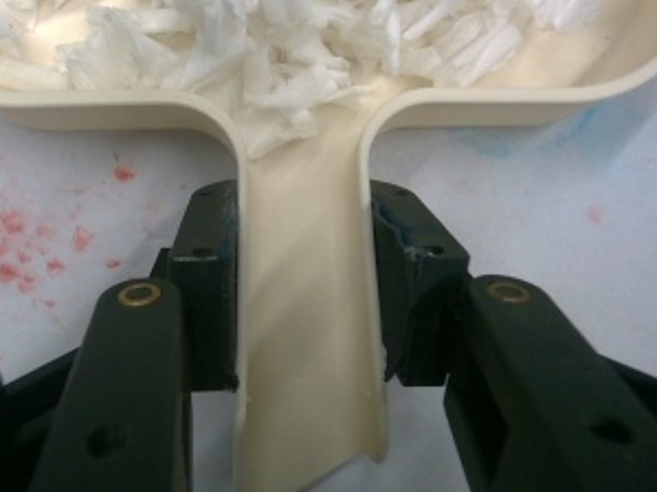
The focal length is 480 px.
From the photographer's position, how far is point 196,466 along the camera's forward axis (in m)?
0.100

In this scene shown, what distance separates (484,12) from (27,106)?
0.095 metres

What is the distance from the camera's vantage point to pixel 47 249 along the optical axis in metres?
0.102

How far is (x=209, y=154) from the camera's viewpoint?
0.107 m

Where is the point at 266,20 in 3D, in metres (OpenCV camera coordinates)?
(-0.013, -0.045, 0.096)

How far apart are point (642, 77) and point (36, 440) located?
0.394 ft

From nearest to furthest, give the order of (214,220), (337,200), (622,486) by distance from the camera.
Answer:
(622,486), (214,220), (337,200)

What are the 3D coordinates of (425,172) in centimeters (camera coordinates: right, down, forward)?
(2.3, -1.8, 11.8)

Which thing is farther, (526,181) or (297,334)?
(526,181)

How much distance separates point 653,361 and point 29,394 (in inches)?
5.11

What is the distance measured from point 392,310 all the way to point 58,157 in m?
0.084

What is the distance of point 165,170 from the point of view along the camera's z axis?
0.109 meters

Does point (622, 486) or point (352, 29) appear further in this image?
point (352, 29)

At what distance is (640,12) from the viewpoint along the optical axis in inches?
4.46

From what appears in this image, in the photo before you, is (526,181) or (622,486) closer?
(622,486)

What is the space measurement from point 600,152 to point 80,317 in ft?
0.428

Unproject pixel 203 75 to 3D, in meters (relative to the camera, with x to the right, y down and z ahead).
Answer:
(-0.026, -0.036, 0.098)

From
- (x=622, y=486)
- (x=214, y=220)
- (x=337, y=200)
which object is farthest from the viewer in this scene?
(x=337, y=200)

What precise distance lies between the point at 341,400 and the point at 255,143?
0.183 ft

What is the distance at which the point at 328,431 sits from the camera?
9.6 centimetres

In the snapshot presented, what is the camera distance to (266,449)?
0.298 feet

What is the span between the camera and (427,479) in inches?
4.20

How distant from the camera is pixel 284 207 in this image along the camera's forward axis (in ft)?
0.330
